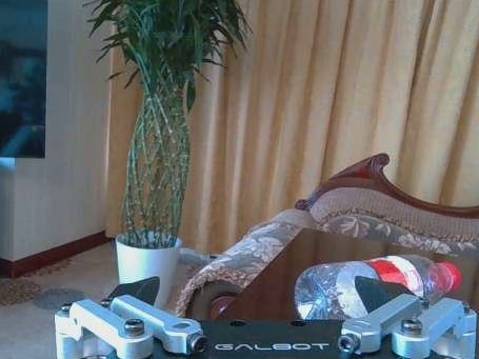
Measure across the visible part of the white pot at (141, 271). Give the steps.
True size ~ 27.6 cm
Edge pixels: (118, 270), (175, 273)
Size in the image = sqrt((175 - 118)**2 + (273 - 270)**2) = 57 px
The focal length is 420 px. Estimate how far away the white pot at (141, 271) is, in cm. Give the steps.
Distance from the camera = focal length * true size / size in the image = 420 * 27.6 / 57 = 203.4 cm
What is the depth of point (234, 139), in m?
2.533
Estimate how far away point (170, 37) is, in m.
1.791
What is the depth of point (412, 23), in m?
2.127
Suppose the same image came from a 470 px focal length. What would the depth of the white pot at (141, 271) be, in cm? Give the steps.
Distance from the camera = focal length * true size / size in the image = 470 * 27.6 / 57 = 227.6 cm
